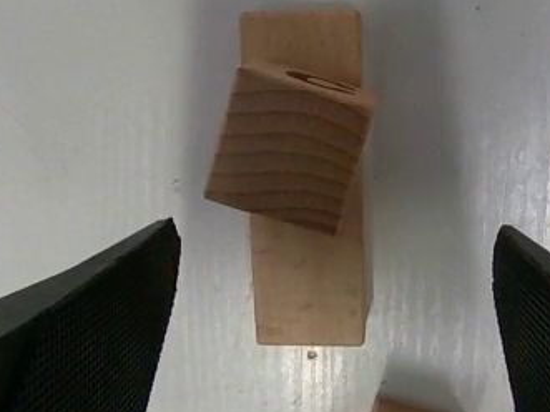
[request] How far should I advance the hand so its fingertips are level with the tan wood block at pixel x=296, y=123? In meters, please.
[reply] Roughly 0.010 metres
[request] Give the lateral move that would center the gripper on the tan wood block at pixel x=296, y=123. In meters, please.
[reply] 0.007 metres to the left
